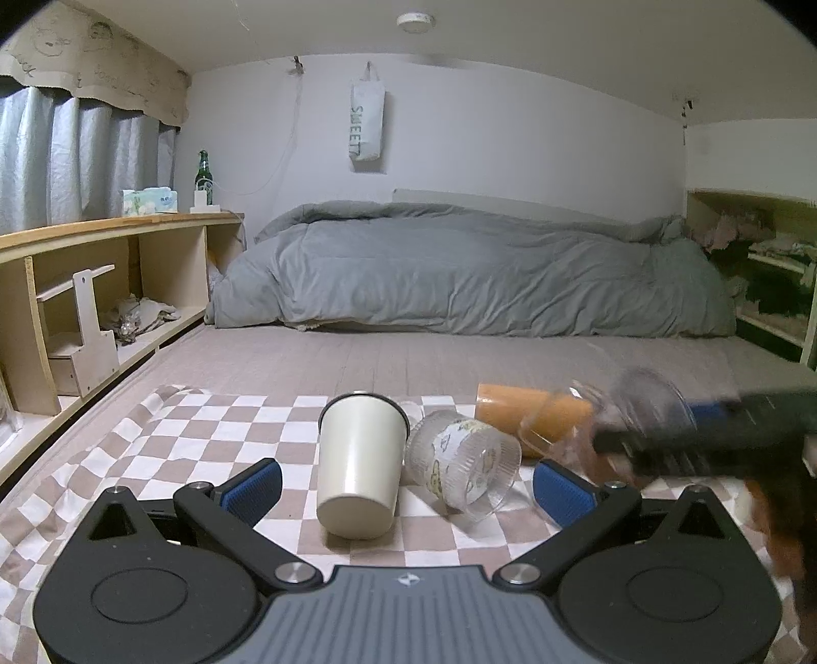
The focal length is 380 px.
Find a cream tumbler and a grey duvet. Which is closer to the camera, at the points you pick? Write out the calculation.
Cream tumbler: at (361, 427), depth ≈ 31.1 cm
Grey duvet: at (440, 268), depth ≈ 106.3 cm
Depths: 31.1 < 106.3
Closer: cream tumbler
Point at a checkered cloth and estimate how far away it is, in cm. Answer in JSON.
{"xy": [179, 436], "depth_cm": 37.6}
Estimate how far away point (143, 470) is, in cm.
31.6
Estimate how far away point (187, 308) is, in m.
1.011
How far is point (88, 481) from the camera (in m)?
0.303
